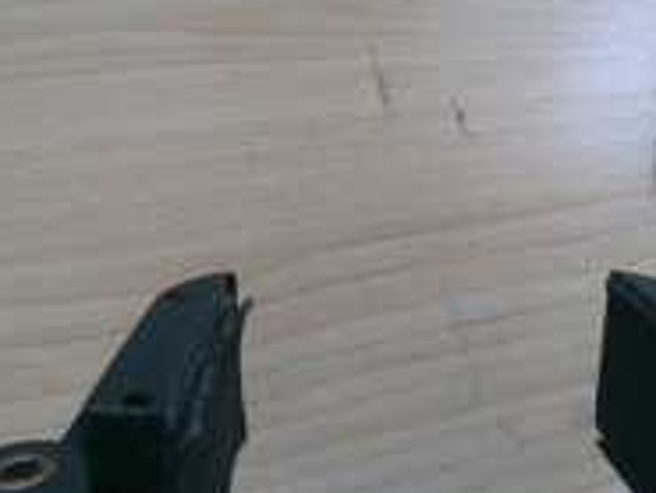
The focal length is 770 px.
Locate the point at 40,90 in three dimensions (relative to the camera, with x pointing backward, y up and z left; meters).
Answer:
(-0.239, 0.048, 0.088)

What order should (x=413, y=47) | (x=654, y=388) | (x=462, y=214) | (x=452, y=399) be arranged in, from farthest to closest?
(x=413, y=47) > (x=462, y=214) > (x=452, y=399) > (x=654, y=388)

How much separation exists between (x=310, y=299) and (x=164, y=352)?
0.348 ft

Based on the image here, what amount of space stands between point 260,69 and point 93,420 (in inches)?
7.46

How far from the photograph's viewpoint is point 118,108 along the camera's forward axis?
0.764ft

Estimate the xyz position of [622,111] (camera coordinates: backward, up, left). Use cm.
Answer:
(-23.1, 4.0, -8.8)

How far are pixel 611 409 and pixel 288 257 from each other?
0.10m

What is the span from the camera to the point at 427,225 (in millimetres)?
202

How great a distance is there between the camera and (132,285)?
190 millimetres

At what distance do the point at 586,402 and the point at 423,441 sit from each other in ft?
0.12

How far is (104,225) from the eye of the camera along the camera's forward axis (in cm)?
20.3

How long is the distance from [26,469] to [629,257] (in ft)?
0.54

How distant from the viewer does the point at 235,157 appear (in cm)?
21.9

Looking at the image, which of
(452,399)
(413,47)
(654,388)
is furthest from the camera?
(413,47)

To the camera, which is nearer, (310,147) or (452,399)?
(452,399)

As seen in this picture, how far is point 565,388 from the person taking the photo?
0.559ft

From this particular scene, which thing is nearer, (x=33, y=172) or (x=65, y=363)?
(x=65, y=363)

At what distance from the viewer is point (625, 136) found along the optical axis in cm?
22.4

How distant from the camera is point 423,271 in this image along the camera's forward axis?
0.19 meters

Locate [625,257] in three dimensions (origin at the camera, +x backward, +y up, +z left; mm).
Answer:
(-195, -3, -76)

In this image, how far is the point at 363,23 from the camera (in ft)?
0.86
